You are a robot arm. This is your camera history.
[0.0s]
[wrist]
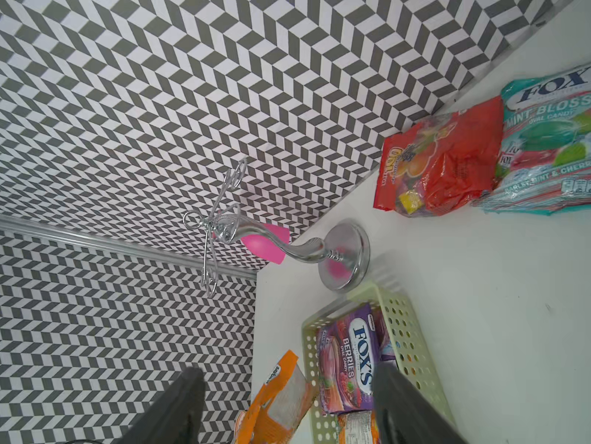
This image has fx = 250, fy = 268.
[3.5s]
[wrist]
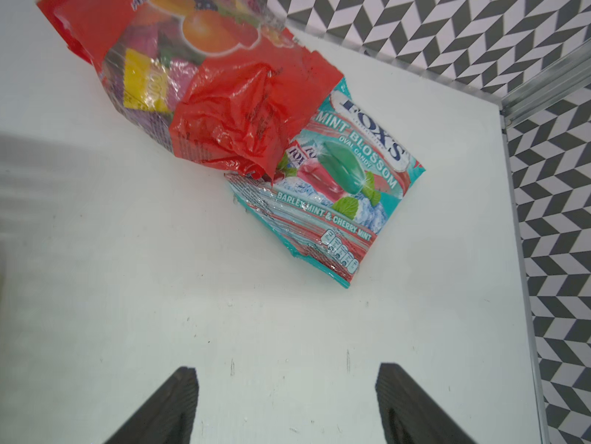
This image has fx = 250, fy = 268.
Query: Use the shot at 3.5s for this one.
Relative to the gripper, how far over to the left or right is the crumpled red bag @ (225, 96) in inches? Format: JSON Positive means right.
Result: {"right_in": -1.2}
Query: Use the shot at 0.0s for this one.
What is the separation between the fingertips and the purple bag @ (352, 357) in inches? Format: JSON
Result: {"answer_in": 13.3}
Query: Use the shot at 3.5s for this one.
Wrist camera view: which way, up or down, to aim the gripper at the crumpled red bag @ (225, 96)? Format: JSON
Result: {"answer": "up"}
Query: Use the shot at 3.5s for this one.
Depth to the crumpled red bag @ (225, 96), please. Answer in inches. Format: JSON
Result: {"answer_in": 6.4}
